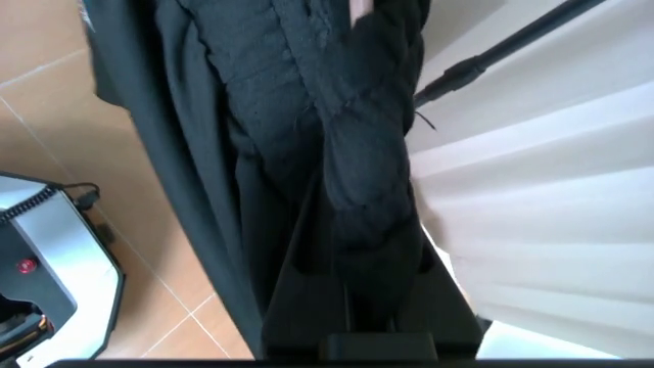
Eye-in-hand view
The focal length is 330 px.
Between the spot at (538, 147) and the spot at (447, 120), the one that comes first in depth is the spot at (538, 147).
The vector from the spot at (538, 147) to the spot at (104, 203) has a length of one hundred twenty centimetres.
Of the pair the spot at (38, 284) and the spot at (104, 203), the one farther out is the spot at (104, 203).
Seen from the camera, the spot at (548, 289) lies at a depth of one hundred twelve centimetres.
The estimated depth of the spot at (456, 173) from the camera is one hundred six centimetres.
From the viewpoint of this photo, the spot at (451, 112) is ninety-one centimetres away.
A straight line from the spot at (38, 284) to the spot at (548, 289) would be one hundred forty-five centimetres long.
